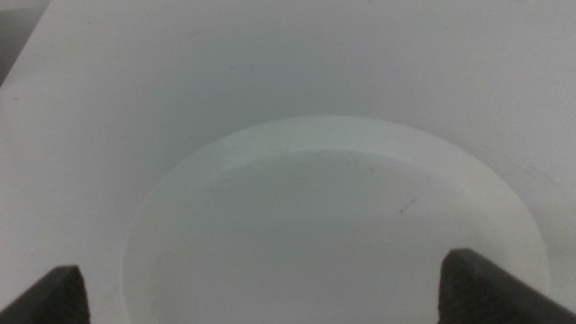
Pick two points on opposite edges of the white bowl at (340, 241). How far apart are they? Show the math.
Real size ~ 18.5 cm
Edges: (128, 250), (544, 250)
Apparent size = 544 - 128 = 416 px
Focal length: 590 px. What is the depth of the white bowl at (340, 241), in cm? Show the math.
Depth = focal length * real size / apparent size = 590 * 18.5 / 416 = 26.2 cm
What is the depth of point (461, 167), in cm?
30.5
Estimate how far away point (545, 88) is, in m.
0.374
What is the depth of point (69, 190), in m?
0.343
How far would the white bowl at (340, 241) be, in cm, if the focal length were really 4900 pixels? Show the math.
Depth = focal length * real size / apparent size = 4900 * 18.5 / 416 = 217.9 cm
